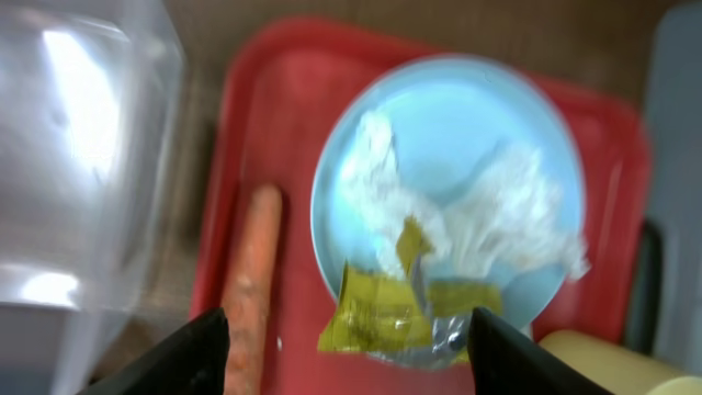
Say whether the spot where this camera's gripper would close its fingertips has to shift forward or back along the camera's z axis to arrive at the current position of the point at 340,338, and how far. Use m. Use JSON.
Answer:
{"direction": "forward", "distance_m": 0.092}

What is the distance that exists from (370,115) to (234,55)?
89 millimetres

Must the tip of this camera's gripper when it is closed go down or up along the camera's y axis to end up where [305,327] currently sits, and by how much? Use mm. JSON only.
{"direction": "down", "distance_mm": 48}

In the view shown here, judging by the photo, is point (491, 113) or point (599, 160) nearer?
point (491, 113)

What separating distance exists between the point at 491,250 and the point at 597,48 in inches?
6.88

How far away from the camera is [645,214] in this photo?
10.45 inches

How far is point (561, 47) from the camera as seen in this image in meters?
0.260

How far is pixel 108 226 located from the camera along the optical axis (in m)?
0.201

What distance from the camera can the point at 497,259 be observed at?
0.828 feet

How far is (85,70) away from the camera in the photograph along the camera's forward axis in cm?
19.5

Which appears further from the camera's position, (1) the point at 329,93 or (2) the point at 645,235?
(2) the point at 645,235

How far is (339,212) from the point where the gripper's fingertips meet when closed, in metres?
0.124

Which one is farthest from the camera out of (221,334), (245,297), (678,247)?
(678,247)

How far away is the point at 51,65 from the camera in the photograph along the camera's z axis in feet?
0.630

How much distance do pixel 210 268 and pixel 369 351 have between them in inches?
3.94

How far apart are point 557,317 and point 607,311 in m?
0.036

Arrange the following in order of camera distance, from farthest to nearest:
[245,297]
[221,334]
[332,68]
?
1. [332,68]
2. [245,297]
3. [221,334]

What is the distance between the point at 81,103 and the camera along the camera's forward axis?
0.642 feet

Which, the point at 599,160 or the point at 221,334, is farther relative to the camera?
the point at 599,160

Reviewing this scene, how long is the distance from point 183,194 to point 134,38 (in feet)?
0.303

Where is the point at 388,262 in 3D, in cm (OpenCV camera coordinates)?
(2.4, 4.1, 23.0)

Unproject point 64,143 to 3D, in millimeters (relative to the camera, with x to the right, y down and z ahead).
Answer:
(-159, -31, 195)

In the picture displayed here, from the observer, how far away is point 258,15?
0.214m

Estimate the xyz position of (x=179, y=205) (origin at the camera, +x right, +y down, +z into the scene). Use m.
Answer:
(-0.101, 0.004, 0.208)

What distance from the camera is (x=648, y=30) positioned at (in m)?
0.277

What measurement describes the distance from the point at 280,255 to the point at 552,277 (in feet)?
0.606

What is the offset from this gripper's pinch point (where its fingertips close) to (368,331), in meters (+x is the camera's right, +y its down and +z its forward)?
(0.010, 0.039, 0.100)
